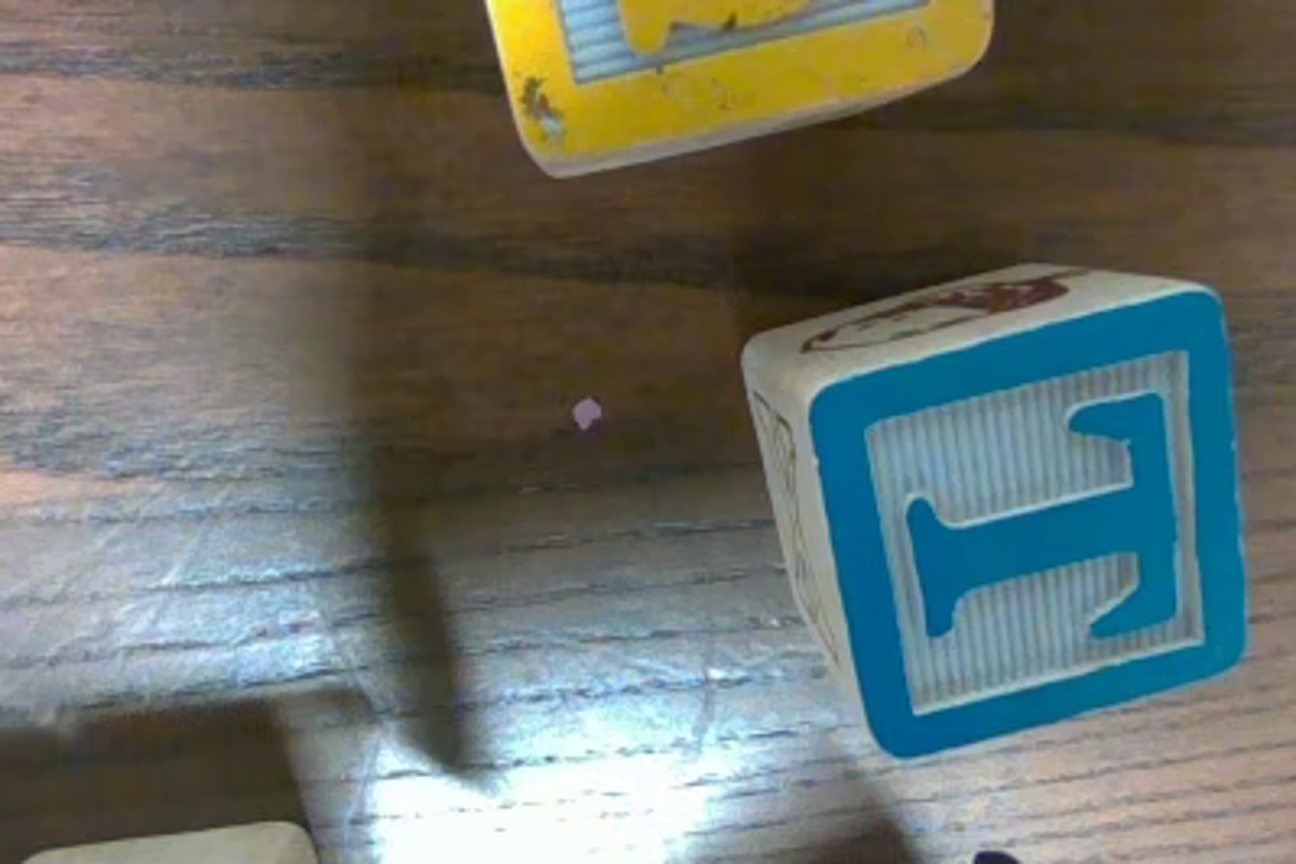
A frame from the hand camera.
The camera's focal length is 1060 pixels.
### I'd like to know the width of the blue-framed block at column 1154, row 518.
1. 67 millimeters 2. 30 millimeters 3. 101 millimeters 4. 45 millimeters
2

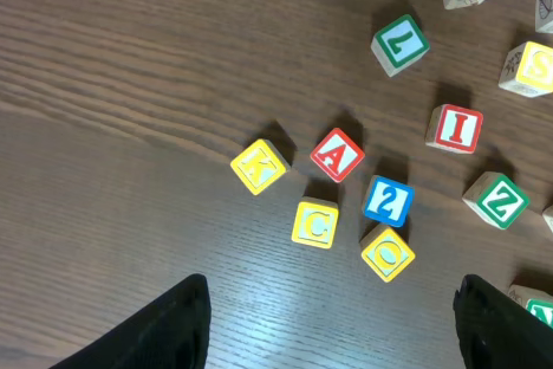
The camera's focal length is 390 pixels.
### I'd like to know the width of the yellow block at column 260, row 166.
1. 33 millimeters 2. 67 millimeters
1

